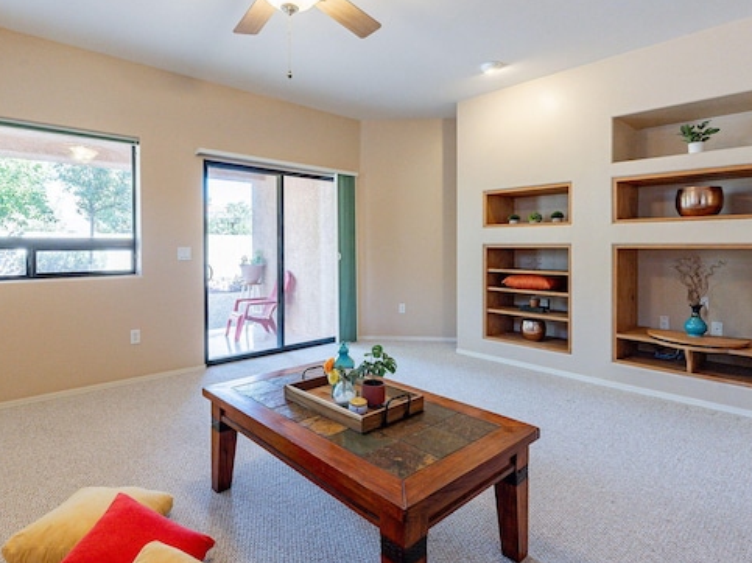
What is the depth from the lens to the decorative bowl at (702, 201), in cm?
318.9
